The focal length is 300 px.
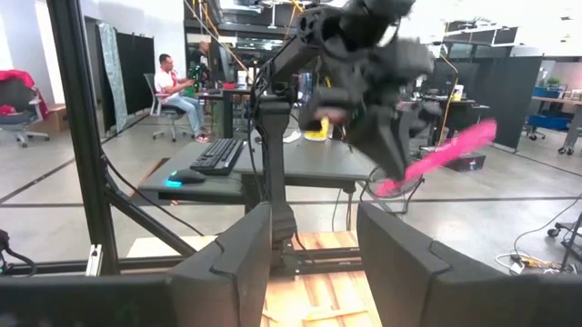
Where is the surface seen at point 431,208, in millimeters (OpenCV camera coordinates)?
(1571, 468, 3198)

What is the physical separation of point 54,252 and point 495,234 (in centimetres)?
367.5

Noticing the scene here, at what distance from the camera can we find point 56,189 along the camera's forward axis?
2994 millimetres

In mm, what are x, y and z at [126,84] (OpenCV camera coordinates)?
(-2914, -1463, 5265)

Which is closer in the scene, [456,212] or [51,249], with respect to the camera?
[51,249]

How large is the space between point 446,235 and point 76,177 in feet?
12.892

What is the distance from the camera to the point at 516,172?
4.533 m

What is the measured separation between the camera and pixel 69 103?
1.667 ft

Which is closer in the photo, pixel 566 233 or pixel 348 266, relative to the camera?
pixel 348 266

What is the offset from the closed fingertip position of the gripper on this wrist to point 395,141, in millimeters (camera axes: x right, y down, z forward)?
(108, -46, 214)

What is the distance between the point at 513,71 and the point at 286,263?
627.1cm

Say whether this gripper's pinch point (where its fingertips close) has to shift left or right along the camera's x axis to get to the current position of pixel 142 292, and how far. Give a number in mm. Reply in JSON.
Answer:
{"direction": "left", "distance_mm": 28}

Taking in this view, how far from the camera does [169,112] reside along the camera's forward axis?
4.953 meters

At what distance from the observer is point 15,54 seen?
4.512 meters

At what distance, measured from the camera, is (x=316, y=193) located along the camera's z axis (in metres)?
3.264

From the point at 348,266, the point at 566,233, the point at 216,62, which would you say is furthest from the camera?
the point at 216,62

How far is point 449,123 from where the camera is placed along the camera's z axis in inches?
185.53

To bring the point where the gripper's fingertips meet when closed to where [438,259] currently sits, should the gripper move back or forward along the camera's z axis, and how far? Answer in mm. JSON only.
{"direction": "back", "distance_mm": 46}

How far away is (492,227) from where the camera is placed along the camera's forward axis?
2.866 meters

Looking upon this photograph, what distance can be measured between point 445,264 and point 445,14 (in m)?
6.646

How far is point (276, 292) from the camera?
660mm

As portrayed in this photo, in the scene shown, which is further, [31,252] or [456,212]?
[456,212]

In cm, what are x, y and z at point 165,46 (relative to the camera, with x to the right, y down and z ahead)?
(-224.6, -219.1, 536.2)

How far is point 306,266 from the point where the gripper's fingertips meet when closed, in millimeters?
668

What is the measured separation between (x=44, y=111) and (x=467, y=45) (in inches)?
285.52

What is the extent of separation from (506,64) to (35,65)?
316.97 inches

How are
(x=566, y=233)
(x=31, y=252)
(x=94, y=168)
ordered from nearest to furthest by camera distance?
1. (x=94, y=168)
2. (x=31, y=252)
3. (x=566, y=233)
